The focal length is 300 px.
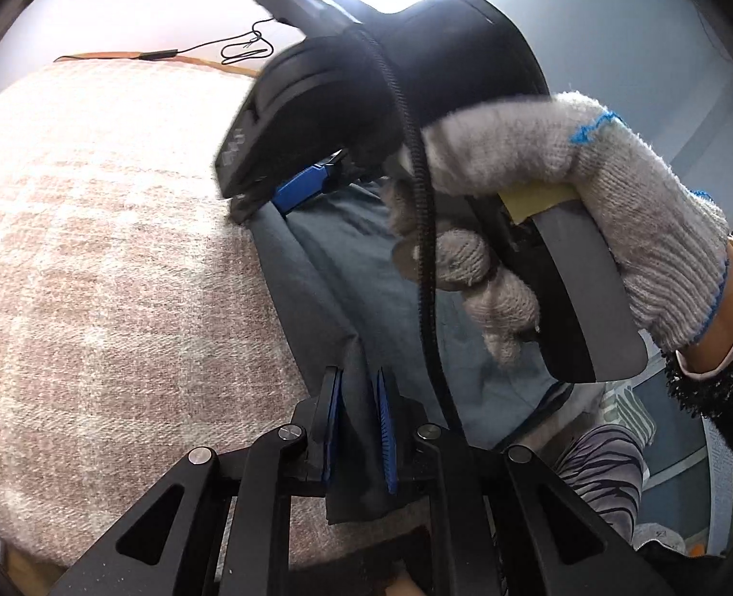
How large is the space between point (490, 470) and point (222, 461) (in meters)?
0.07

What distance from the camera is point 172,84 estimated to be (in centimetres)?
25.4

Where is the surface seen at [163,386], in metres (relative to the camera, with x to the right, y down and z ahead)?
(-0.095, 0.041, 0.110)

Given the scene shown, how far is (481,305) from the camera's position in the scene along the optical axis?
3.40 inches

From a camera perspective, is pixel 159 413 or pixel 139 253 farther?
pixel 139 253

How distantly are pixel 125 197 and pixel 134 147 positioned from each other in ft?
0.23

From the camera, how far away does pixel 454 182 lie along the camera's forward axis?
0.07m

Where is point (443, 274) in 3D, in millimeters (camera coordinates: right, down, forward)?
(23, -7, 88)

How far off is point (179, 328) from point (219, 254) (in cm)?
5.8

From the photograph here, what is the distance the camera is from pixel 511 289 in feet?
0.27

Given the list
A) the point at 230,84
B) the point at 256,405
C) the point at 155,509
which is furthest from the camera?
the point at 230,84

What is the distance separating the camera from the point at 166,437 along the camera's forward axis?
0.10 metres

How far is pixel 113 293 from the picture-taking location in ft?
0.38

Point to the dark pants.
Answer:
(366,287)

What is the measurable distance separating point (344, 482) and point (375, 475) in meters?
0.01

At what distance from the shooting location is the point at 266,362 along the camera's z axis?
149 millimetres

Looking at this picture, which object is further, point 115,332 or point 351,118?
point 115,332

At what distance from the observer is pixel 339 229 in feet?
0.67
